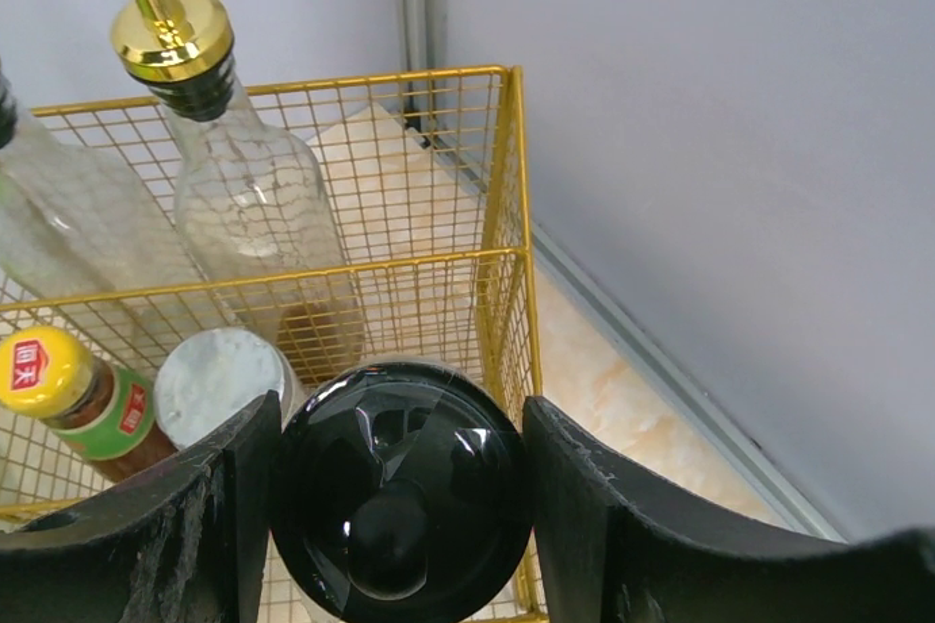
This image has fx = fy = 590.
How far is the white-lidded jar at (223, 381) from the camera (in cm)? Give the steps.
Real size ≈ 5.8 cm
Endpoints: (154, 401), (288, 363)
Size in the image = sqrt((288 - 154)^2 + (401 - 363)^2) = 139 px
Depth = focal length * real size / size in the image = 590 * 5.8 / 139 = 24.6 cm
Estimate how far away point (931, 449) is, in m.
0.32
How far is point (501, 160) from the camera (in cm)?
29.6
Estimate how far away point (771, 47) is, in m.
0.27
